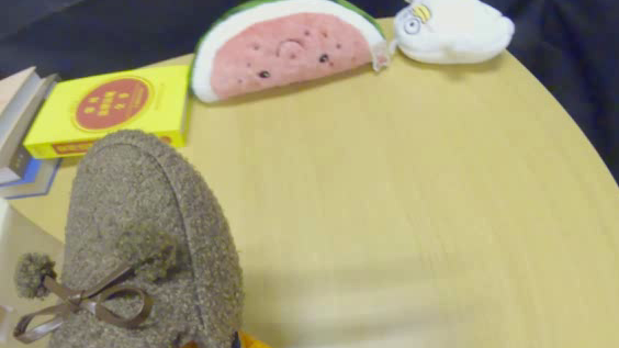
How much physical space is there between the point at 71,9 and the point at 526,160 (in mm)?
904

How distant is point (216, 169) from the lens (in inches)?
17.23

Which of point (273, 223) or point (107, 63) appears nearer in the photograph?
point (273, 223)

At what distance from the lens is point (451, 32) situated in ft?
1.45

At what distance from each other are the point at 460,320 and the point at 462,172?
20.1 centimetres

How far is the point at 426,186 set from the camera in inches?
15.89

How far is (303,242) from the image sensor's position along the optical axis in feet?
1.20

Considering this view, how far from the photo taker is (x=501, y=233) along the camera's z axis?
354mm

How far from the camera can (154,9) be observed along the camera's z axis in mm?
628

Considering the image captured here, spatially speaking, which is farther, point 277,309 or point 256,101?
point 256,101

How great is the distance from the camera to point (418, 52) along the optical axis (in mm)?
492

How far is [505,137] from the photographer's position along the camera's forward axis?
440 millimetres

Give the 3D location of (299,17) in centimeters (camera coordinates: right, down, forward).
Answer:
(-0.5, -24.7, 44.5)

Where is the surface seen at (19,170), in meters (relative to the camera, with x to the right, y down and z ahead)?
(-0.452, -0.008, 0.420)

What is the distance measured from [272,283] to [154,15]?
2.198 feet

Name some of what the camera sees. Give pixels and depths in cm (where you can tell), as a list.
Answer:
- brown fuzzy shoe (146,250)
- yellow carton (113,108): 46.5 cm
- watermelon plush (288,46): 46.0 cm
- wooden table (437,240): 35.7 cm
- white plush (452,27): 44.0 cm

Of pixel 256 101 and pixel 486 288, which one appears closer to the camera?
pixel 486 288

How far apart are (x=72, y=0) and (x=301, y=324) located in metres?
0.81
